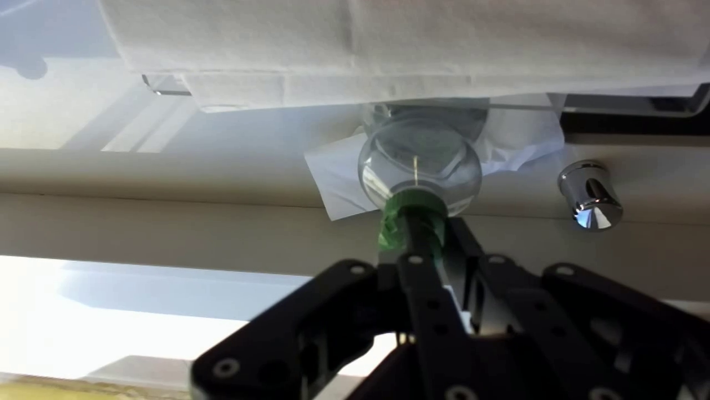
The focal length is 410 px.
farther from camera: the soap bottle or the short chrome fitting?
=> The short chrome fitting.
What's the overall length of the short chrome fitting? [inches]
=> Approx. 2.7 inches.
Given the loose white sheet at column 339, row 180 and the green cap, return the one farther from the camera.
=> The loose white sheet.
